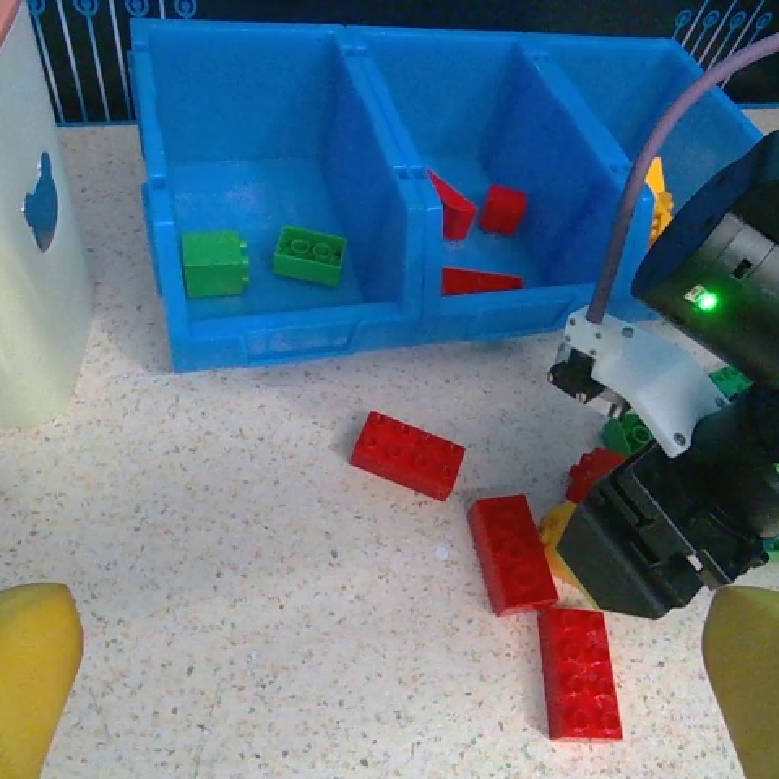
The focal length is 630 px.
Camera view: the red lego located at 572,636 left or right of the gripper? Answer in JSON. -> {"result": "right"}
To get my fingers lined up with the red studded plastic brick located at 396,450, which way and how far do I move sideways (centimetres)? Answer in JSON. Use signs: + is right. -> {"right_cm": 0.4}
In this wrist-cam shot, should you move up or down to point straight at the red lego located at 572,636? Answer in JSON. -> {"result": "down"}
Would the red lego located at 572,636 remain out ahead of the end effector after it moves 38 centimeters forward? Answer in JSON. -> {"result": false}
